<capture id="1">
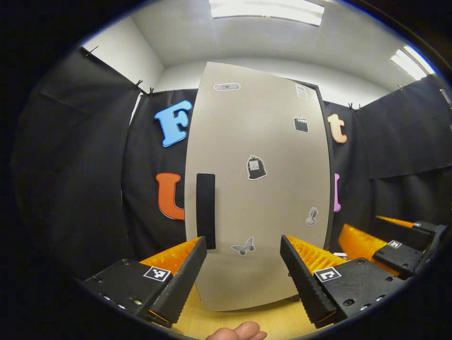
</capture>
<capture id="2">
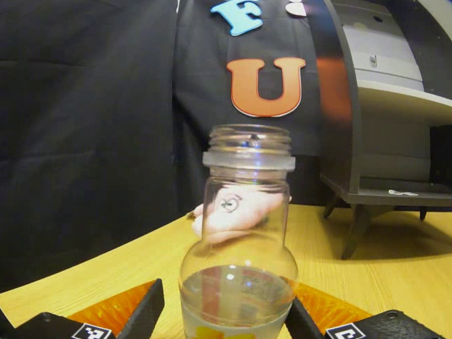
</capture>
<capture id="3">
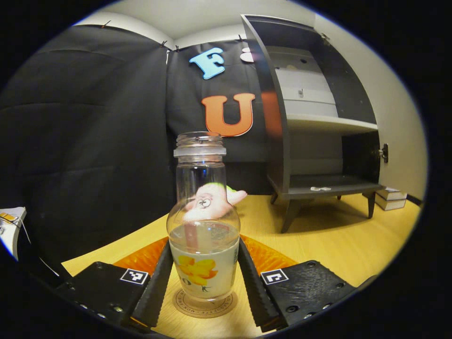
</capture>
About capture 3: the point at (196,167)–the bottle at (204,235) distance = 5.4 centimetres.
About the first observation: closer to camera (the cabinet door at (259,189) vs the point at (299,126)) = The cabinet door at (259,189).
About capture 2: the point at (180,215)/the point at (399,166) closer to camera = The point at (399,166).
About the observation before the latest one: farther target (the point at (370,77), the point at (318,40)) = The point at (370,77).
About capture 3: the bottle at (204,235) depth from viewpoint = 9.4 centimetres.
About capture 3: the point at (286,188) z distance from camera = 32.2 centimetres.
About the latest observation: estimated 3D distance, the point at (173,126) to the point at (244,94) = 44.7 centimetres.
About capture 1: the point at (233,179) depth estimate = 26.1 centimetres.
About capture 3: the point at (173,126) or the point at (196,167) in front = The point at (196,167).
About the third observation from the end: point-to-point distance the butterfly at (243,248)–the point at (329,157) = 31.7 centimetres.
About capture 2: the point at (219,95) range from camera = 79.0 centimetres.
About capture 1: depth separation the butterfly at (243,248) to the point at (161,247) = 47.1 centimetres.
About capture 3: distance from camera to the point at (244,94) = 70.9 centimetres.
